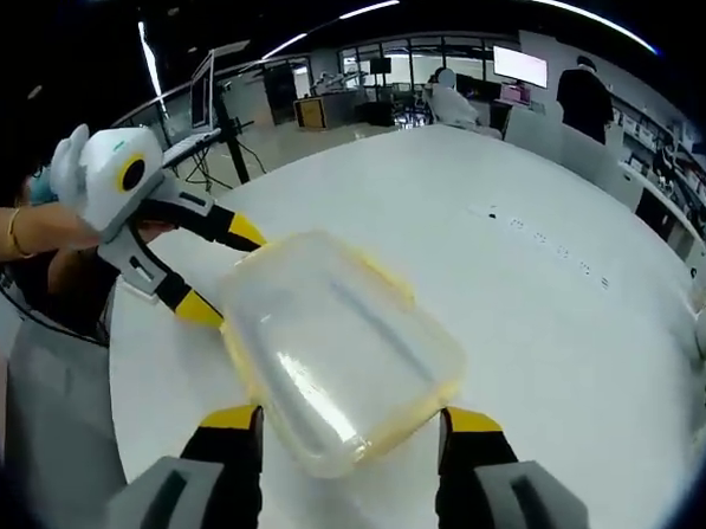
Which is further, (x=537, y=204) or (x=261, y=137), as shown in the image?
(x=261, y=137)

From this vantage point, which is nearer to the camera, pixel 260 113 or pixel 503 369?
pixel 503 369

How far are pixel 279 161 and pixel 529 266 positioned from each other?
3176mm

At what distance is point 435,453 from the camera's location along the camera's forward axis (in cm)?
13.1

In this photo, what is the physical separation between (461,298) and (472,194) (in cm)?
24.9

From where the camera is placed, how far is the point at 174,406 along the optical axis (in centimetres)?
16.5

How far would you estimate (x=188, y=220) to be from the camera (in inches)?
7.02

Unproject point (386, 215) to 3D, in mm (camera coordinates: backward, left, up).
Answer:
(-355, -48, 71)

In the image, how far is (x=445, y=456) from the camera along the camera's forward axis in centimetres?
6.8

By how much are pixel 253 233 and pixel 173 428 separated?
202 mm

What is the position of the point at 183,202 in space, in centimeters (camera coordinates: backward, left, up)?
(-17.0, 14.1, 5.6)

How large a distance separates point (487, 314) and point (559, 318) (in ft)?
0.31

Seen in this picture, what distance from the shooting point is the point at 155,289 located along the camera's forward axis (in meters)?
0.14

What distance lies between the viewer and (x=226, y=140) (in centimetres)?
66.2

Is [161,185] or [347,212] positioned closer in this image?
[161,185]

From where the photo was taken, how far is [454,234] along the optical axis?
310 millimetres

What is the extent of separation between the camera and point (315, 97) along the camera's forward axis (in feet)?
12.16
